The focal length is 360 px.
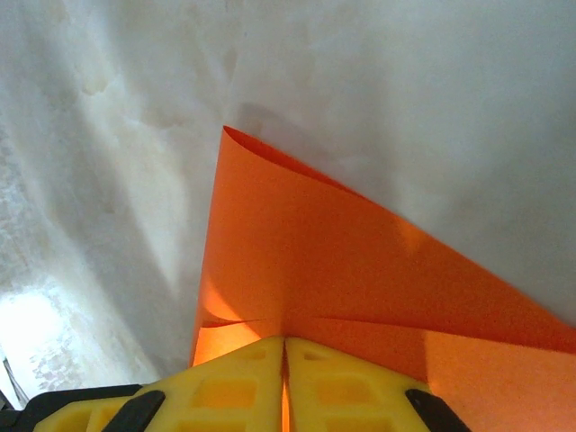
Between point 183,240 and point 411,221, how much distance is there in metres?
0.074

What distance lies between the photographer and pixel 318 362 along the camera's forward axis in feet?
0.244

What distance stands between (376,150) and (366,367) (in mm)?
43

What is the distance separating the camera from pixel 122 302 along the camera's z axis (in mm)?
160

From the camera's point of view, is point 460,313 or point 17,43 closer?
point 460,313

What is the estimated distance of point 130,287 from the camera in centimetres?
14.9

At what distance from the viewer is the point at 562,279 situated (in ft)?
0.163

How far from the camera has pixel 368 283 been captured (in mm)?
69

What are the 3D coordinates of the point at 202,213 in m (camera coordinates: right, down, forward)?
(-0.024, -0.002, 0.100)

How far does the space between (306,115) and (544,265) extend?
0.152ft

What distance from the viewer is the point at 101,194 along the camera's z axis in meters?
0.139

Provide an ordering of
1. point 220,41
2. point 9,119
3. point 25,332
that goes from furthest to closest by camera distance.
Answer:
point 25,332
point 9,119
point 220,41

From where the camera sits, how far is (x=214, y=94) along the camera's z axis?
0.271 feet

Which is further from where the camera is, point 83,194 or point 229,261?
point 83,194

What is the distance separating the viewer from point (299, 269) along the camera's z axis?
8.0 cm

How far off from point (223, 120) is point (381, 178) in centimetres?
4.1

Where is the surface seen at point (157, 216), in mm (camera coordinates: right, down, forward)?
(-43, -1, 117)

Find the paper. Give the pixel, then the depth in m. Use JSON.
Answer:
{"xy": [342, 261], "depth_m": 0.072}
